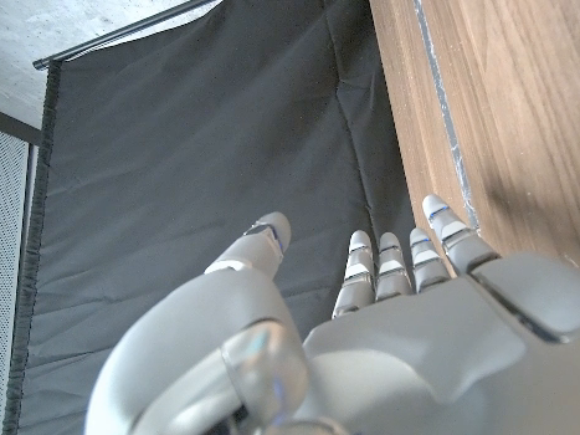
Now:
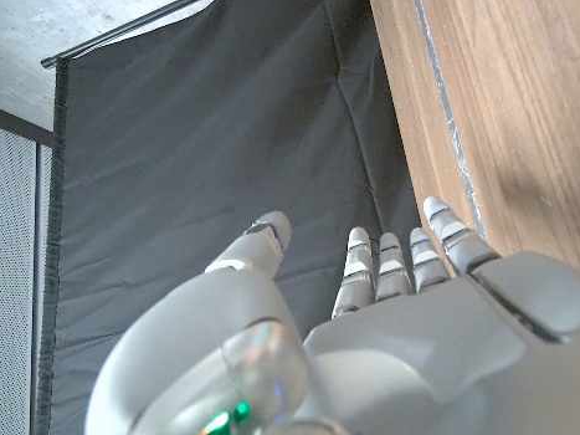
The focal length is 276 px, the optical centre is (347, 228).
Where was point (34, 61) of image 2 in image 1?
[28, 61]
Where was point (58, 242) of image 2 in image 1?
[38, 251]
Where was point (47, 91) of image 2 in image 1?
[42, 92]
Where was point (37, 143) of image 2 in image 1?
[30, 144]
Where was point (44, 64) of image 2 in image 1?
[36, 65]
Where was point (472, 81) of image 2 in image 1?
[481, 107]
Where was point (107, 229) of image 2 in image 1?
[90, 239]
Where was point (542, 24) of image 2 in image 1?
[573, 51]
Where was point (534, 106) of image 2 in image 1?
[559, 145]
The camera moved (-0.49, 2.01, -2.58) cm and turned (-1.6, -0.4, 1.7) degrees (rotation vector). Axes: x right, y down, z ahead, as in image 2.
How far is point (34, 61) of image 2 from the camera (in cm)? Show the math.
Same point in image 1: (28, 61)
Lens distortion: small, but non-square pixels can throw off triangulation
Depth by eye ~ 99.3 cm
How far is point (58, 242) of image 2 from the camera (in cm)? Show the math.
Same point in image 1: (38, 251)
Lens distortion: small
Without the rotation = (38, 251) rotated by (1.6, 0.4, -1.7) degrees = (44, 252)
Disparity in x = 44 - 58 = -14 px
Pixels from centre = 44 - 347 = -303 px
Depth = (focal length * move right - pixels from centre * move ahead) / disparity = (276 * (-0.49) - (-303) * (-2.58)) / (-14) = (-135.24 - 781.74) / (-14) = -916.98 / (-14) = 65.5 cm
